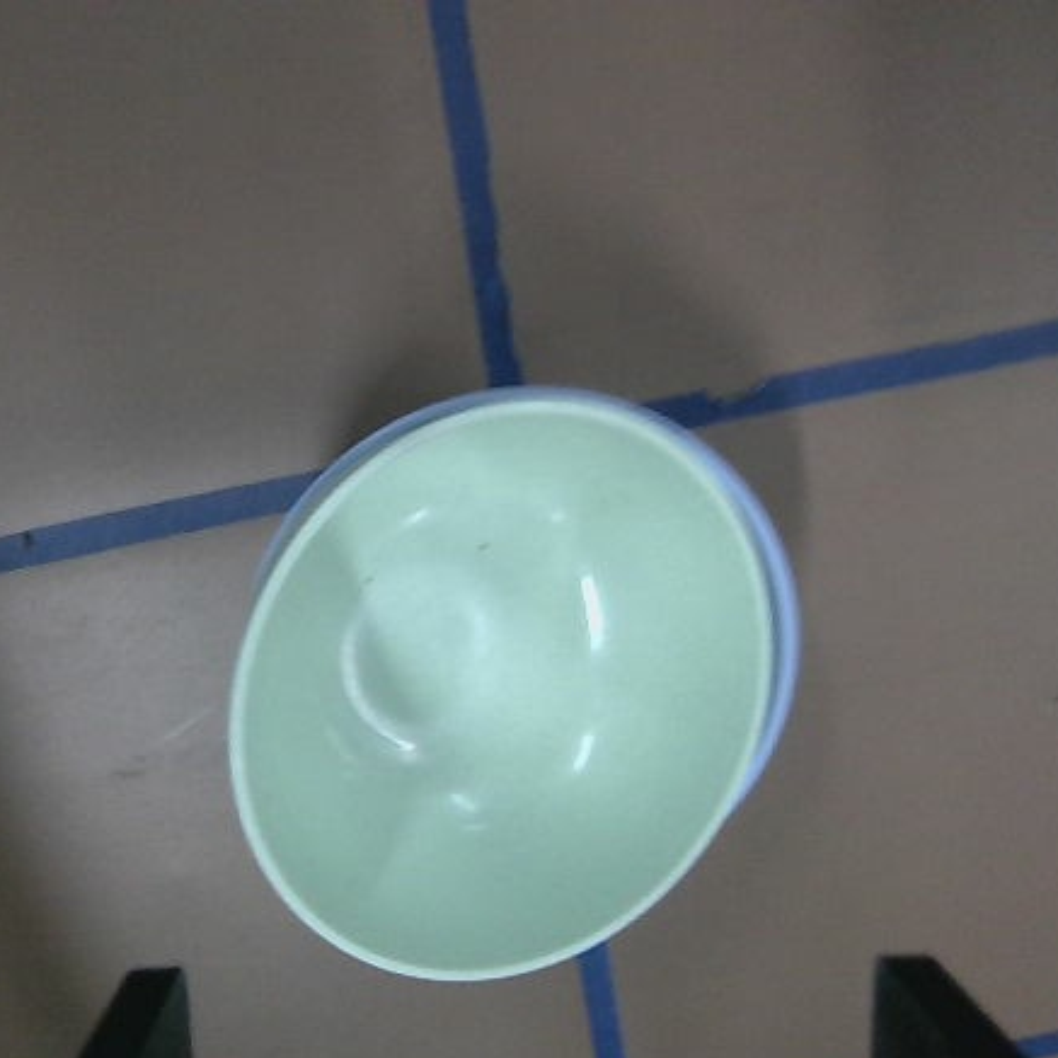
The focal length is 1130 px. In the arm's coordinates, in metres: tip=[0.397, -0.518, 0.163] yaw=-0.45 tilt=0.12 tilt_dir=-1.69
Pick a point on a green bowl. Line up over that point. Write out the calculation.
Green bowl: pixel (509, 700)
Going straight down, the gripper lands at: (460, 662)
Offset right in the picture ≈ 0.014 m
Offset up in the picture ≈ -0.013 m
Picture right, in the arm's axes = (cos(yaw), sin(yaw)) = (cos(-0.45), sin(-0.45)) = (0.900, -0.435)
Picture up, in the arm's axes = (-sin(yaw), cos(yaw)) = (0.435, 0.900)
Move = offset right · picture right + offset up · picture up = 0.014 · (0.900, -0.435) + (-0.013) · (0.435, 0.900) = (0.007, -0.018) m
New position = tip + move = (0.397, -0.518) + (0.007, -0.018) = (0.404, -0.536) m
Distance to move = √(0.007² + (-0.018)²) = 0.019 m
Already lined up (within 0.02 m)? 0.019 < 0.02, so yes
